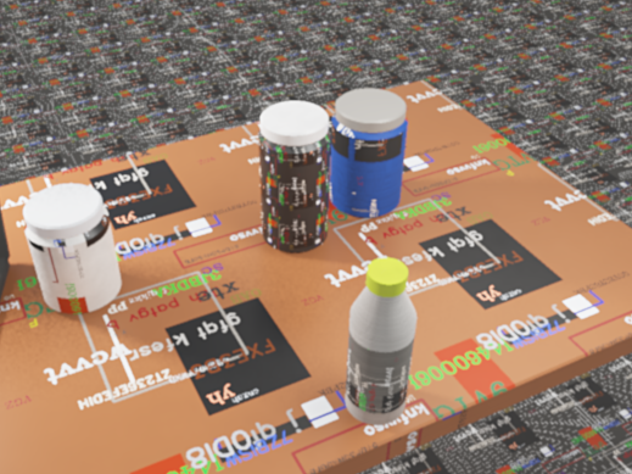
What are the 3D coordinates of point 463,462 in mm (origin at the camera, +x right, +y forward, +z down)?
(279, 1451, 427)

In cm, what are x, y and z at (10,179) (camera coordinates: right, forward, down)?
(-89.6, 218.0, -16.8)

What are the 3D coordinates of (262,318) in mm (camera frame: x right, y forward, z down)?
(-52, 730, 79)

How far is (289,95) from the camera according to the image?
2.599 m

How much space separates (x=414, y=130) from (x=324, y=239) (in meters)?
0.273

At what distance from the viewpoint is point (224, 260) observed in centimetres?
79.7

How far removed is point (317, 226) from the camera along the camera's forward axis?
78.9cm

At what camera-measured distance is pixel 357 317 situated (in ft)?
1.896

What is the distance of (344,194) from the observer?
0.842 meters

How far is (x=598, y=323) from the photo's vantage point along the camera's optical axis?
2.402 ft

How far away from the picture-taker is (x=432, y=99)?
1081mm

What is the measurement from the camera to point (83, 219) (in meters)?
0.671

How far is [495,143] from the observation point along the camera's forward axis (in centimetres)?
98.8

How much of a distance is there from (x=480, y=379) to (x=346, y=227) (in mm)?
245
